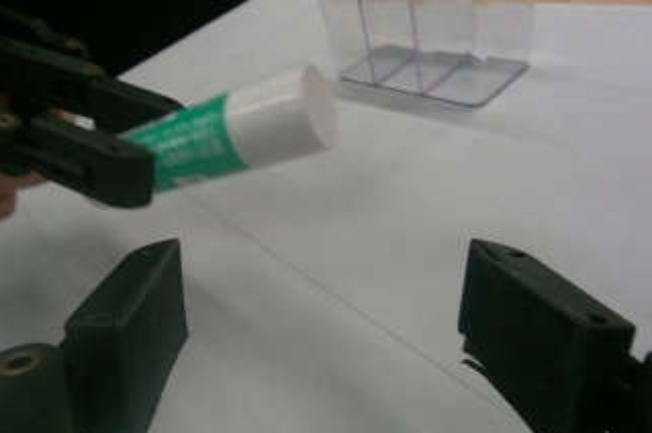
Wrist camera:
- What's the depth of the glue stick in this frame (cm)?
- 13.3 cm
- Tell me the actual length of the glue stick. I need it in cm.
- 6.1 cm
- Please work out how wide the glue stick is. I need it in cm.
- 2.4 cm
